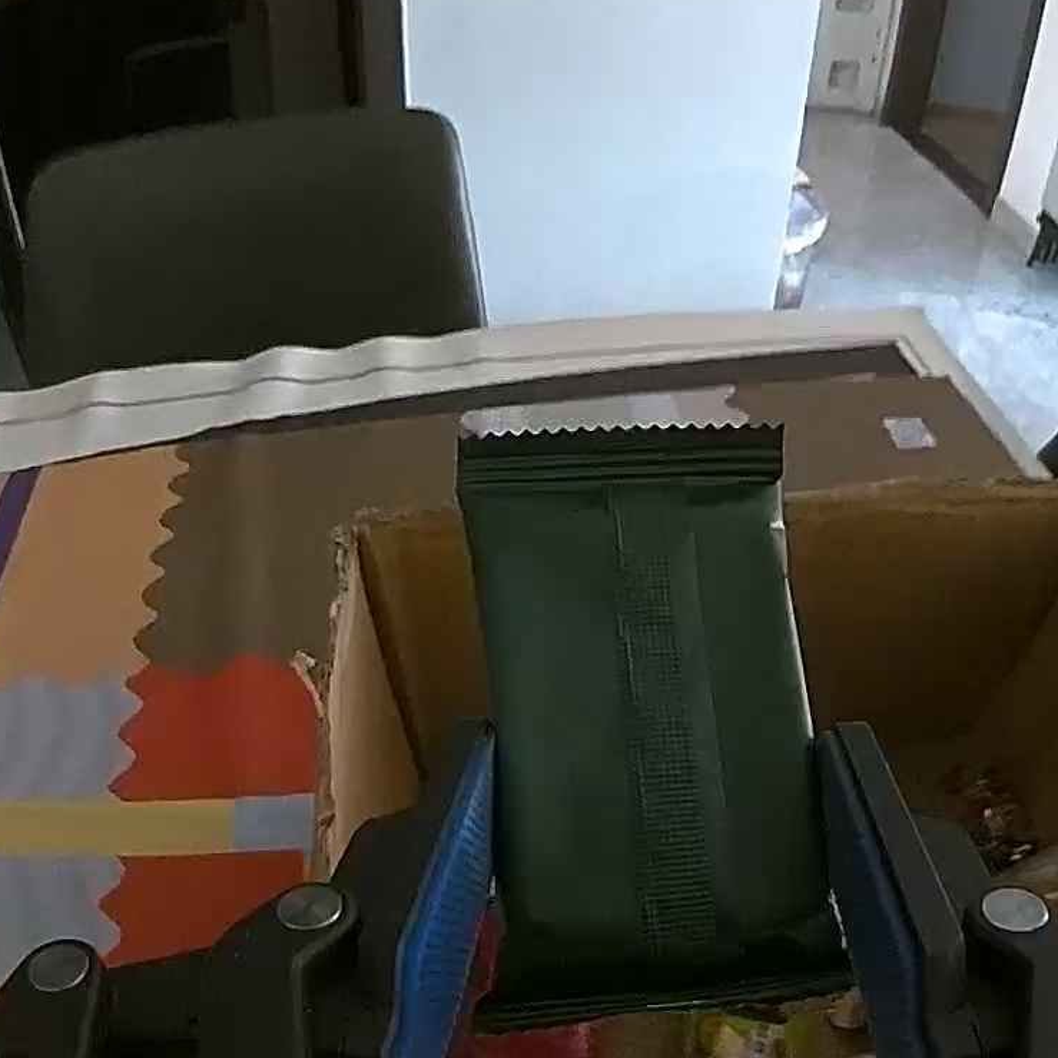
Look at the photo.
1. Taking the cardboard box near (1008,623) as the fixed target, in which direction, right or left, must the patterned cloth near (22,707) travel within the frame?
right
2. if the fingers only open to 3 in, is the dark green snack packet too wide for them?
nope
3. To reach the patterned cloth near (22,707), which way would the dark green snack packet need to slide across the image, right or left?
left
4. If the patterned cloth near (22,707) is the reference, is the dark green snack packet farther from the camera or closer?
closer
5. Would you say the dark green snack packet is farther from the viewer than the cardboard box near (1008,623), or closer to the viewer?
closer
